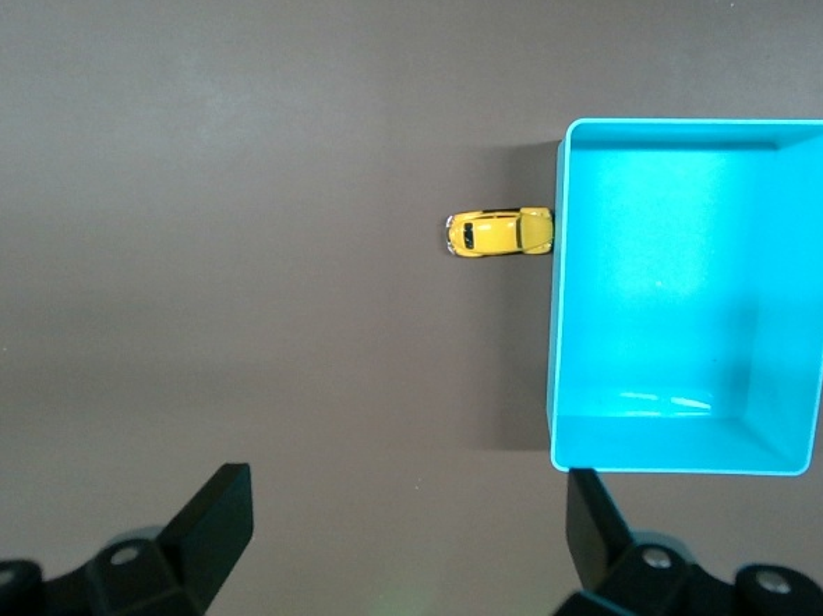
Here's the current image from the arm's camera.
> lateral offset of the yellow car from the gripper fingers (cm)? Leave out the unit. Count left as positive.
-9
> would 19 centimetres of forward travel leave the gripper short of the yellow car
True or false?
true
